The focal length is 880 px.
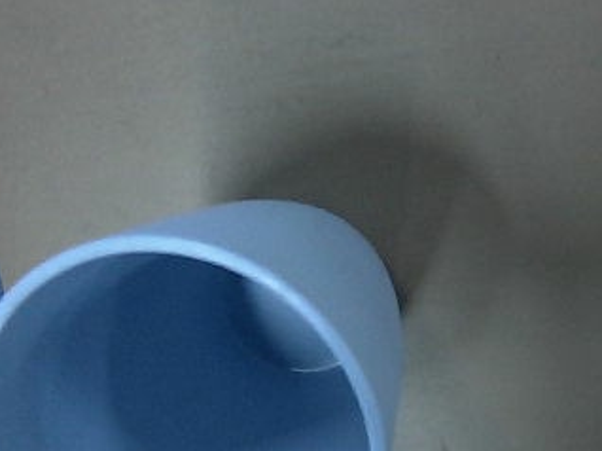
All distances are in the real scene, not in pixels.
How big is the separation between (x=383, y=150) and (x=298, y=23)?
1.59 inches

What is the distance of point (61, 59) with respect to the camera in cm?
25.5

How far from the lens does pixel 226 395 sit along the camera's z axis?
24.1cm

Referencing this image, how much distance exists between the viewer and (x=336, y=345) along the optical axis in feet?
0.520

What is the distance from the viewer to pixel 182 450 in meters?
0.216

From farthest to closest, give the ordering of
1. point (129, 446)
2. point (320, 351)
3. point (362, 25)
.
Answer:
point (320, 351), point (362, 25), point (129, 446)

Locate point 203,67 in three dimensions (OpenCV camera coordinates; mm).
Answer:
(-26, -43, 247)

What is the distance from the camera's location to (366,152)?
0.792 feet

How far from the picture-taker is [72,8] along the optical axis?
252mm

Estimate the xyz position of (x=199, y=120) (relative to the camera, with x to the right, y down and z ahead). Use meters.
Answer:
(-0.028, -0.029, 0.250)

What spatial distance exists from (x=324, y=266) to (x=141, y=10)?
0.103m

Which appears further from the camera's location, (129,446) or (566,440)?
(566,440)

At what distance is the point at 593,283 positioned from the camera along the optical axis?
0.234 m

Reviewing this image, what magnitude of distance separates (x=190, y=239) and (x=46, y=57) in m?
0.117

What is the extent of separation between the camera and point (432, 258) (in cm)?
24.3

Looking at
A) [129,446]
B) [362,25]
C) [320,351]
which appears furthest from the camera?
[320,351]

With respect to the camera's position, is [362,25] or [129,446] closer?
[129,446]

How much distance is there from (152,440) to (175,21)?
0.367ft

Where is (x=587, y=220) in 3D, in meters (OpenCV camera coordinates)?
(0.078, -0.002, 0.231)

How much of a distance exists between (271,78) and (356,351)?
4.05 inches

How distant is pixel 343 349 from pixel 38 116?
14.0cm

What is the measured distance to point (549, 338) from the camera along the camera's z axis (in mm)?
240
